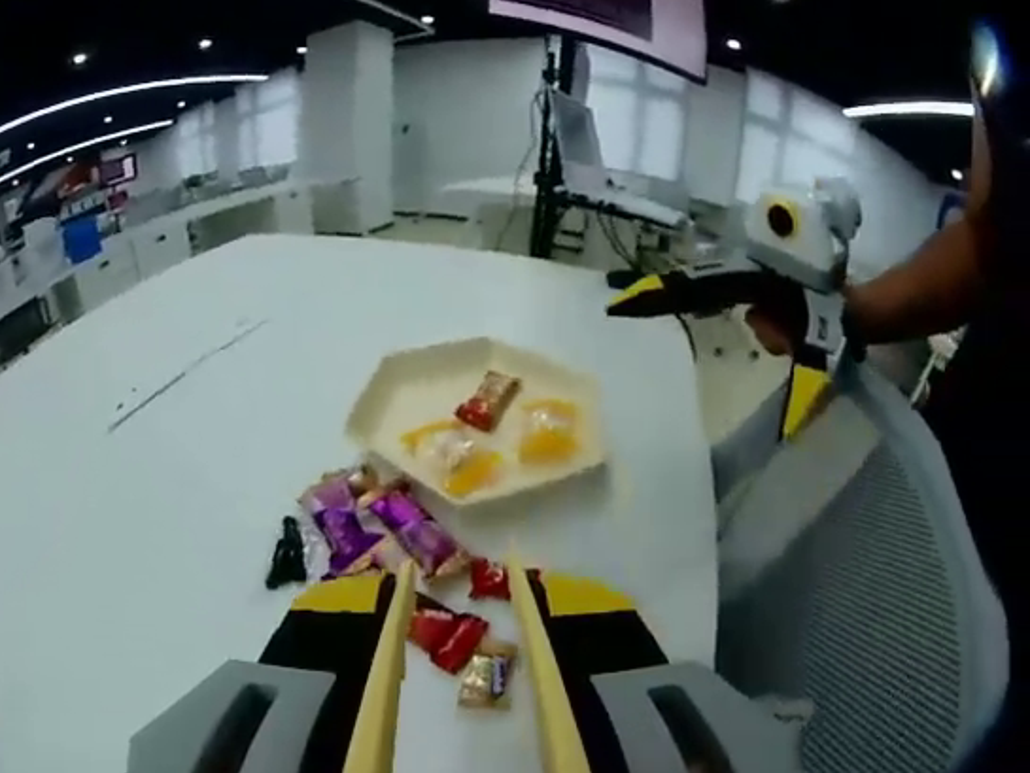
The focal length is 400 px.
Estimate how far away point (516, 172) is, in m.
3.99
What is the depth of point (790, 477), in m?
0.23
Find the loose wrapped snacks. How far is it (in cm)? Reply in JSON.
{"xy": [416, 532], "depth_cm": 23.6}
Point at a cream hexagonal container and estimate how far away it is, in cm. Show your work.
Location: (388, 395)
Endpoints: (357, 439), (598, 402)
Size in pixels = sqrt((598 - 357)^2 + (439 - 402)^2) = 244 px
Actual size ≈ 20.6 cm
Depth = focal length * actual size / size in pixels = 400 * 20.6 / 244 = 33.8 cm
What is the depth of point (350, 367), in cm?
42.3
